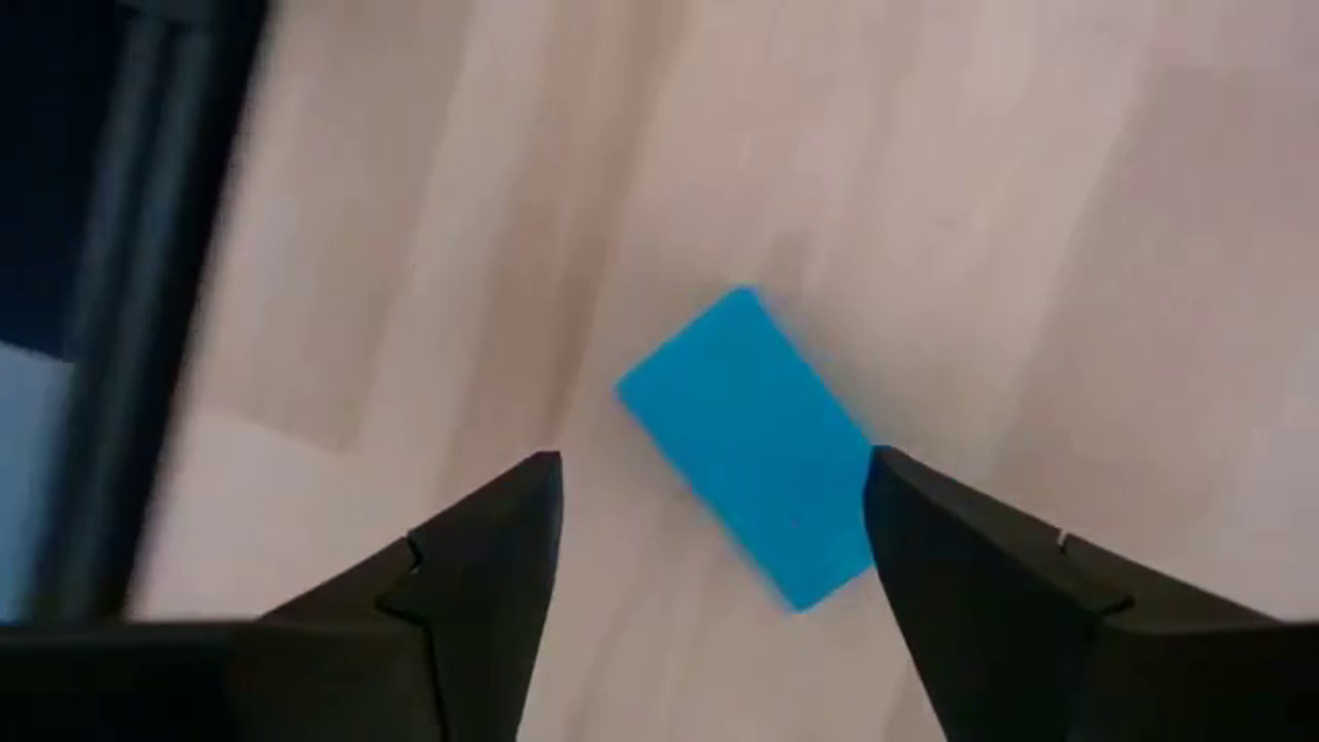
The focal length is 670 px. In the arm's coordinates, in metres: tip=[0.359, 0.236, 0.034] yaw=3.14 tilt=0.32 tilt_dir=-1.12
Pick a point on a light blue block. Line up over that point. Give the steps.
Light blue block: pixel (745, 419)
Spot straight below the gripper: (728, 446)
Gap right in the image: about 0.003 m
Gap up in the image: about 0.005 m
Image right, in the arm's axes = (cos(yaw), sin(yaw)) = (cos(3.14), sin(3.14)) = (-1.000, 0.002)
Image up, in the arm's axes = (-sin(yaw), cos(yaw)) = (-0.002, -1.000)
Move = gap right * image right + gap up * image up = 0.003 * (-1.000, 0.002) + 0.005 * (-0.002, -1.000) = (-0.003, -0.005) m
Goal = tip + move = (0.359, 0.236) + (-0.003, -0.005) = (0.356, 0.231) m
Length of the move = sqrt((-0.003)^2 + (-0.005)^2) = 0.006 m
Lined up before the move (within 0.02 m)? 0.006 < 0.02, so yes
